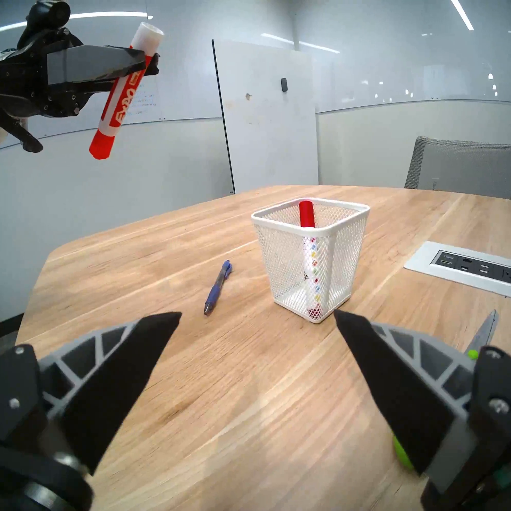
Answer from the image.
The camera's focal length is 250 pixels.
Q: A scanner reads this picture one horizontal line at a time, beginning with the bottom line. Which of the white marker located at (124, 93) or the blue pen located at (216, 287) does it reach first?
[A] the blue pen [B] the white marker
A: [A]
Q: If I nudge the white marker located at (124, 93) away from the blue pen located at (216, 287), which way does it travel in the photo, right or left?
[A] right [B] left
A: [B]
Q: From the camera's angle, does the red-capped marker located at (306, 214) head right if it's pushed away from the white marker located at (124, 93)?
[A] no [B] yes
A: [B]
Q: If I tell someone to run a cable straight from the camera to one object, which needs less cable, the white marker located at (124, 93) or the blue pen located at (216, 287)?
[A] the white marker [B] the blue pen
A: [A]
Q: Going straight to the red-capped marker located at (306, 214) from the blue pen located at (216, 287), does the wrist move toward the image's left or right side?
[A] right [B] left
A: [A]
